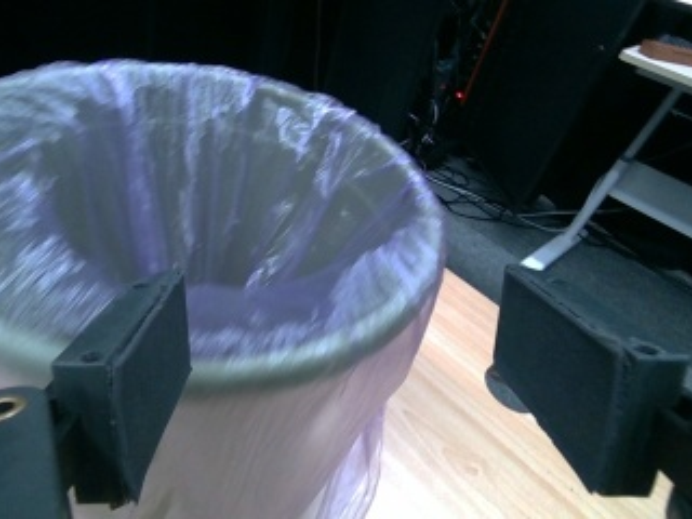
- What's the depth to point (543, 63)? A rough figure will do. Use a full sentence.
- In this image, the depth of point (543, 63) is roughly 1.6 m.
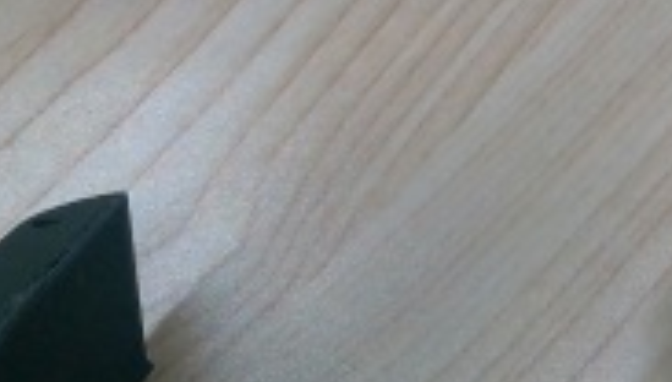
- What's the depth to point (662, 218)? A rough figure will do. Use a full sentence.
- In this image, the depth of point (662, 218) is roughly 0.1 m.
